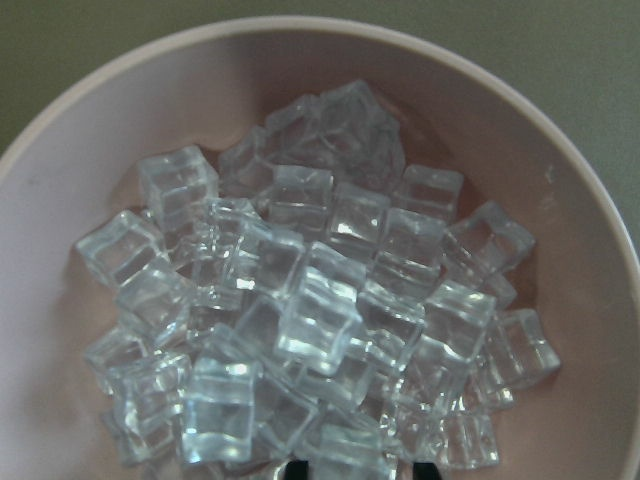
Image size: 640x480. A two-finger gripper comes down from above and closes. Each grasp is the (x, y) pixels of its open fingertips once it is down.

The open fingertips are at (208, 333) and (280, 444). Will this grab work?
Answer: Yes

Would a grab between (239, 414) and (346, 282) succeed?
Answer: No

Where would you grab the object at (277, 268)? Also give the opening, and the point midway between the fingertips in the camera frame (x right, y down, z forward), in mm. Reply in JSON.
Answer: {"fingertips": [[178, 336], [383, 372]], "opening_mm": 73, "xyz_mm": [-15, 40, 161]}

